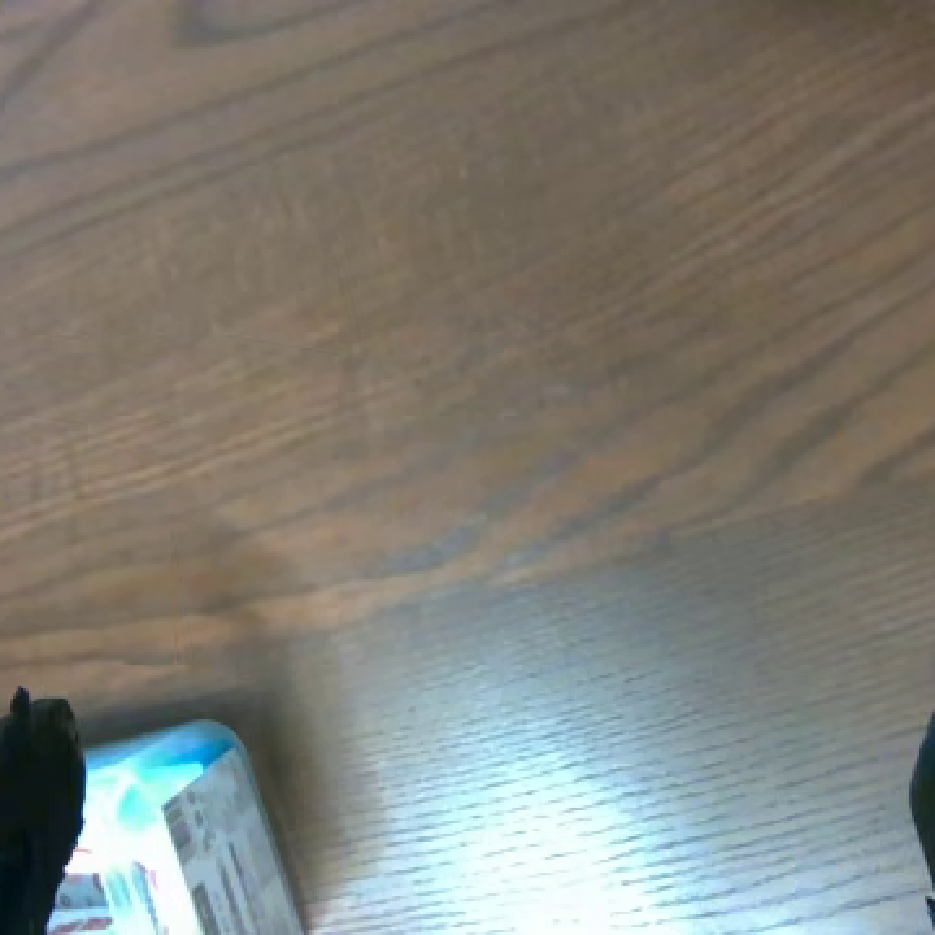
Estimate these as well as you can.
Do we move right or left to line up with the container at <180, 829>?
[A] left [B] right
A
How far does the hand have to reach forward to get level with the container at <180, 829>?
[A] 5 cm [B] 8 cm [C] 15 cm
C
